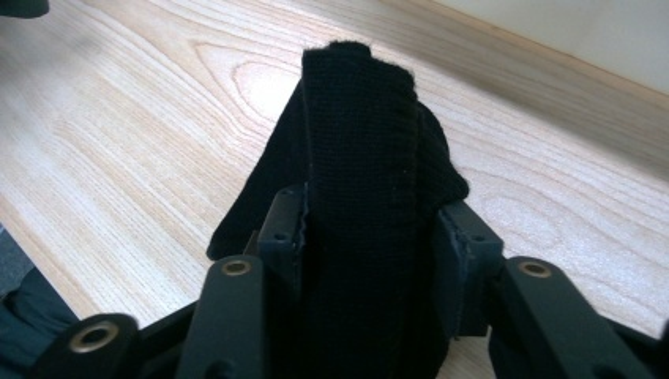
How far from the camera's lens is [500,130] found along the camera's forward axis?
0.119 meters

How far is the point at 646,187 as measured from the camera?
10.4 centimetres

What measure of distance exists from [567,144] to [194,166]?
142mm

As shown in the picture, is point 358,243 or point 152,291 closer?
point 358,243

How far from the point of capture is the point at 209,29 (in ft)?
0.541

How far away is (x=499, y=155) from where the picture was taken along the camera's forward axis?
0.117 meters

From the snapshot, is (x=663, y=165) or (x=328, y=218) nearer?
(x=328, y=218)

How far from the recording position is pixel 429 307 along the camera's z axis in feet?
0.280

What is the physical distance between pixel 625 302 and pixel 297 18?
0.518ft

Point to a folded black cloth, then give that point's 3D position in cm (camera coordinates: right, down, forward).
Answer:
(358, 166), at (0.5, -0.5, 7.5)

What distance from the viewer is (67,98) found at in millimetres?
180

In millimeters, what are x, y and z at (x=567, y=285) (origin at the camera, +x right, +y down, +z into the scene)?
(42, 17, 62)

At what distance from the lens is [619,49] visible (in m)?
0.100

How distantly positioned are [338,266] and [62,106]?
0.187 meters

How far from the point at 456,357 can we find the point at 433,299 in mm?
19

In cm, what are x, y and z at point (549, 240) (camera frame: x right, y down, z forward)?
(6.8, 1.6, 10.7)

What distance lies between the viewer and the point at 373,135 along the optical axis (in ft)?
0.243

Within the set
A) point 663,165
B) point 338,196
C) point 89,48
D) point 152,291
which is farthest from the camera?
point 89,48
